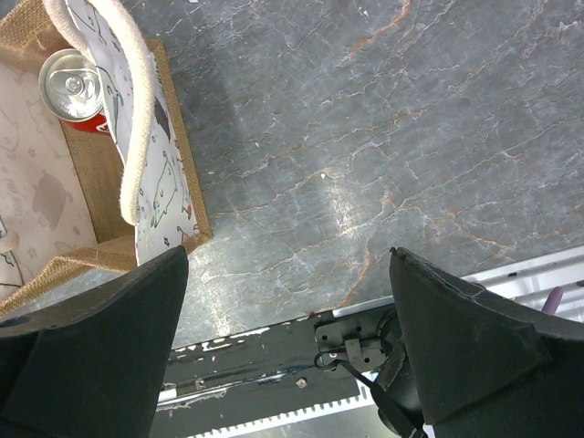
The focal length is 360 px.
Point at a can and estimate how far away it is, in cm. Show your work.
Pixel: (69, 87)
Endpoints: (64, 49), (77, 128)
Apparent span = √((77 − 64)² + (128 − 49)²) = 80 px
Physical span ≈ 5.8 cm
Depth = focal length × physical span ÷ apparent span = 360 × 5.8 ÷ 80 = 26.1 cm
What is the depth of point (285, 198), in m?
0.396
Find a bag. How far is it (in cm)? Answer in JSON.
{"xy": [29, 38], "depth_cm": 25.2}
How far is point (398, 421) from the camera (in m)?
0.275
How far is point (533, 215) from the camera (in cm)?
39.3
